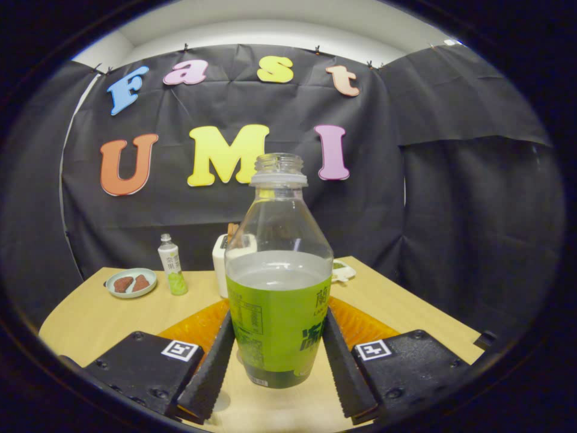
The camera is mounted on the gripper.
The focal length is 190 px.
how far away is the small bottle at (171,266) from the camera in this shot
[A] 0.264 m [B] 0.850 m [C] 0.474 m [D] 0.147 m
[C]
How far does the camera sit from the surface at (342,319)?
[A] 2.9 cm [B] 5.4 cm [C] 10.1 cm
[C]
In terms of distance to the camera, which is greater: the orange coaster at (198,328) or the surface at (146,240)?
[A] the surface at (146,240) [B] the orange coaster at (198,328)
[A]
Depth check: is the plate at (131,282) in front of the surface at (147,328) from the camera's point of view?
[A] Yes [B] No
[B]
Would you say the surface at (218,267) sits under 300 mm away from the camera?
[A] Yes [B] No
[B]
